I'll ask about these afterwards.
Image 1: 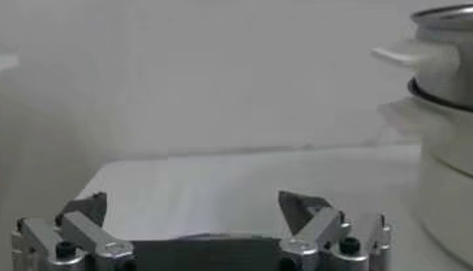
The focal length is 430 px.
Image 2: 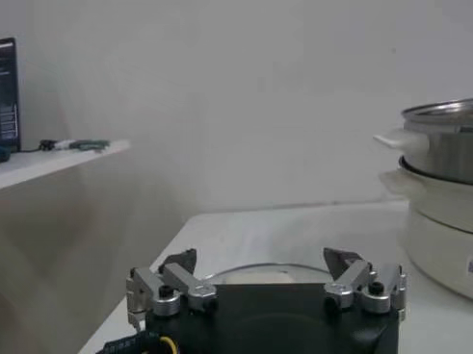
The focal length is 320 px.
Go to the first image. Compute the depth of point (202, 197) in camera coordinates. about 58.3 cm
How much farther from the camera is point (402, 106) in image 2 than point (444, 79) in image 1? 28.7 cm
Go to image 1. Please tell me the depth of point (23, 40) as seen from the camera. about 69.6 cm
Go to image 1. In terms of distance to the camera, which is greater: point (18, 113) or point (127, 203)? point (18, 113)
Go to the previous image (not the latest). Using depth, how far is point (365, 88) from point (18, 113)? about 60.1 cm
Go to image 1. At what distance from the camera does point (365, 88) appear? about 71.3 cm
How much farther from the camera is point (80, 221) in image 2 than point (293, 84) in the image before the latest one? 16.8 cm
